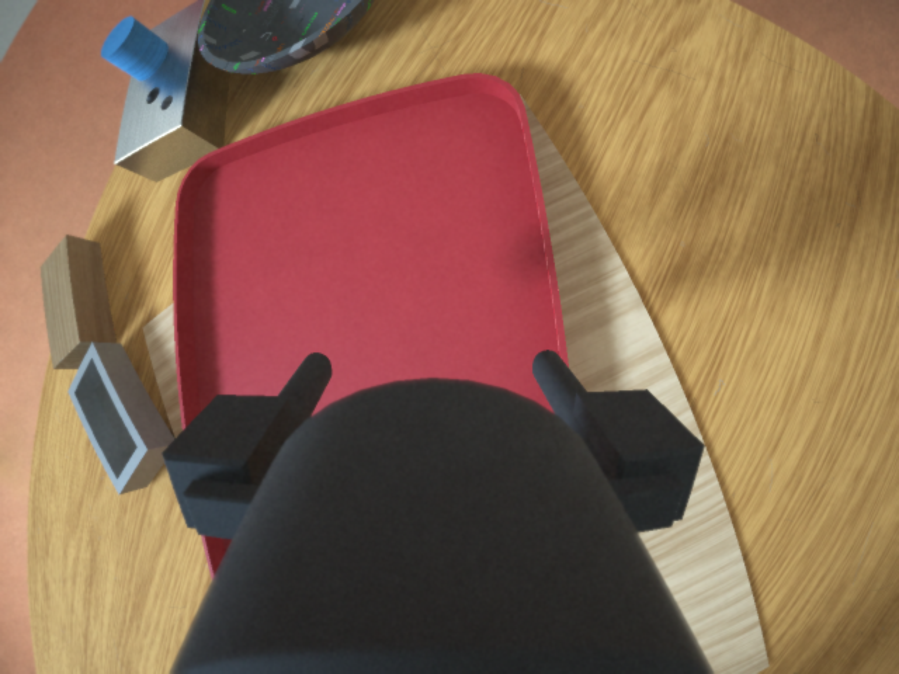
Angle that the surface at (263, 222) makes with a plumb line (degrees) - 90 degrees
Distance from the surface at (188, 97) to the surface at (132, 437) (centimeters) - 20 centimeters
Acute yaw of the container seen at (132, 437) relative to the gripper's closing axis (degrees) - 47 degrees
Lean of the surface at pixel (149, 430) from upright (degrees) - 0 degrees
